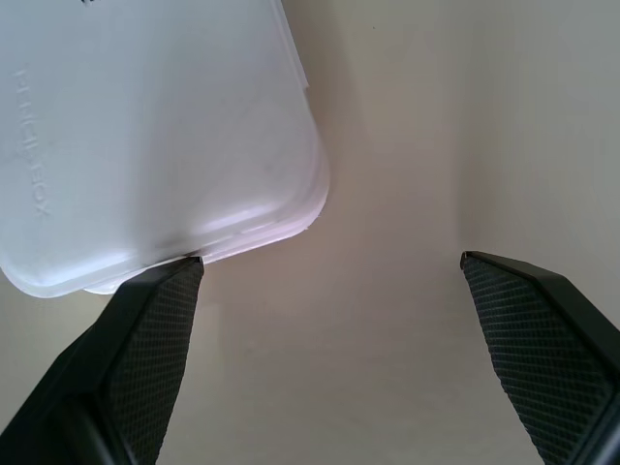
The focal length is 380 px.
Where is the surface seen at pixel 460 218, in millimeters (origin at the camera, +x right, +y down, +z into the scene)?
(42, -4, 103)

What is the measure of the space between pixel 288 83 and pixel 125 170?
0.044m

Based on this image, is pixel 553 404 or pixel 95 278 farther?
pixel 95 278

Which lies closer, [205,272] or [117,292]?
[117,292]

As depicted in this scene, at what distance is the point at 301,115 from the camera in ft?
0.286

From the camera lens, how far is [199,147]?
0.089 meters

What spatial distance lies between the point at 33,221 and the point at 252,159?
2.23 inches

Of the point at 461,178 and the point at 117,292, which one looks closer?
the point at 117,292

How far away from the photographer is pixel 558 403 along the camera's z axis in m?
0.066

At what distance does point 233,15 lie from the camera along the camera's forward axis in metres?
0.089

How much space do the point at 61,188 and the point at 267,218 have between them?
0.170 ft

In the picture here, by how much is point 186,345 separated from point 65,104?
0.218ft

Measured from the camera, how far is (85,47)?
0.307 ft

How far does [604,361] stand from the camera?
5.6cm

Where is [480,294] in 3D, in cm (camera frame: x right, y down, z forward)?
(4.2, 1.5, 9.2)

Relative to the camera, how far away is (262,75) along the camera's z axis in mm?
88

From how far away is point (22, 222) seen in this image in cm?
9.3

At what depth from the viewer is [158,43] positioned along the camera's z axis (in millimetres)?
91

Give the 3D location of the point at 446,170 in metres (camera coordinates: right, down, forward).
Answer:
(0.039, -0.017, 0.105)

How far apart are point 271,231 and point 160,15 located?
0.191 ft
